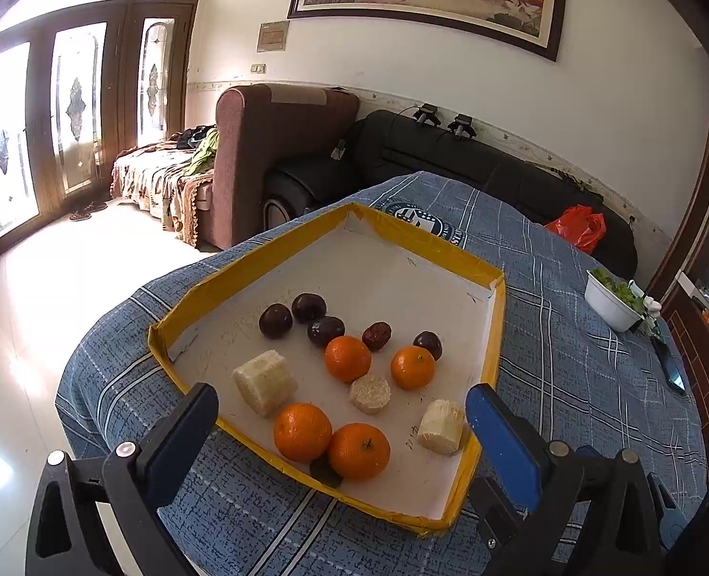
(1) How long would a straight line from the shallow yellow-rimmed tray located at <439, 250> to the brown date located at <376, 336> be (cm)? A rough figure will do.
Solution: About 18 centimeters, straight-line.
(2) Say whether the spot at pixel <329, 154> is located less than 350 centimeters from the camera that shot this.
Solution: yes
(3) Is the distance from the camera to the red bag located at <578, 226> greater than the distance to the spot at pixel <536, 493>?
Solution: yes
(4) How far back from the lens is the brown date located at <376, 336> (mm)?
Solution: 239 millimeters or so.
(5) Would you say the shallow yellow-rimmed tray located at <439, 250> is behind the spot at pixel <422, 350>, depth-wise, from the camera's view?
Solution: yes
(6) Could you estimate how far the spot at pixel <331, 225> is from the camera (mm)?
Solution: Roughly 368 millimeters from the viewpoint.
